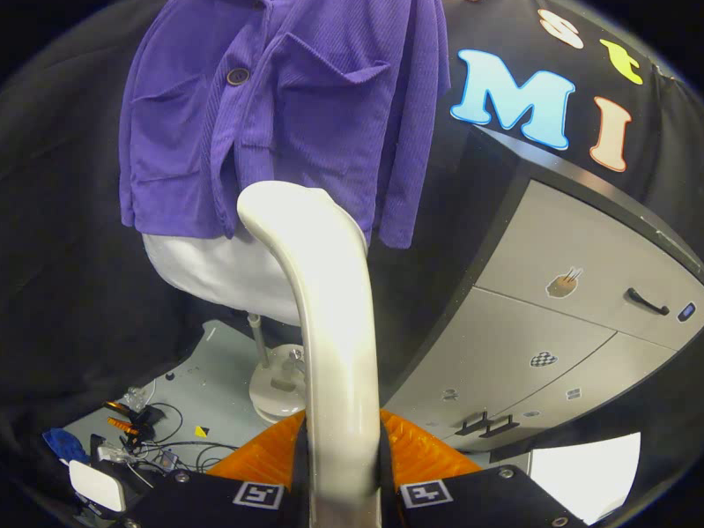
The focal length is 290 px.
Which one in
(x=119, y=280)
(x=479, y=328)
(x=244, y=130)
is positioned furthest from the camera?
(x=119, y=280)

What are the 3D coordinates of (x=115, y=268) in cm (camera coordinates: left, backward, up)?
(71.8, -66.5, 0.7)

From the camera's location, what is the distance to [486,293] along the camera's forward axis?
30.1cm

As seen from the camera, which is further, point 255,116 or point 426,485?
point 255,116

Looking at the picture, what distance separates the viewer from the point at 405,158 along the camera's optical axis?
0.258 meters

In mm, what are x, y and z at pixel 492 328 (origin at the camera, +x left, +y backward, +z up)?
(-184, -335, -91)

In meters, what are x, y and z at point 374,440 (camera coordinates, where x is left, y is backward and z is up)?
(-0.010, -0.093, -0.079)

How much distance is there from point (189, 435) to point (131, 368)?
0.352 metres

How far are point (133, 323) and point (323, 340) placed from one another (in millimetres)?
994

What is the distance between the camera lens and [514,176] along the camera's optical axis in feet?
0.673

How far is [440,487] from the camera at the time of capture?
5.4 centimetres

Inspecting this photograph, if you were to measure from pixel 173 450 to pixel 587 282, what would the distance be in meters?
1.201

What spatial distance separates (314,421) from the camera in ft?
0.314

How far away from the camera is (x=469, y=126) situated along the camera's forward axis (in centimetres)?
66.8

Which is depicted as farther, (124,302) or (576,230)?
(124,302)

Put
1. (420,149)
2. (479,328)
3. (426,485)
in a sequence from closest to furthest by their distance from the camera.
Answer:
(426,485)
(420,149)
(479,328)

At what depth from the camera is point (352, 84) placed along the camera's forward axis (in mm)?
188

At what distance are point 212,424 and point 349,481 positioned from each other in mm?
1007

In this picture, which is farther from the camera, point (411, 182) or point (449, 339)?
point (449, 339)

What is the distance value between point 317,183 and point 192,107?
6.53 inches

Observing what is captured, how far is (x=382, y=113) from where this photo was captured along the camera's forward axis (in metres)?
0.224

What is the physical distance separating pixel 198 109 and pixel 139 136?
0.094m

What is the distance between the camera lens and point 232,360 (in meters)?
1.019
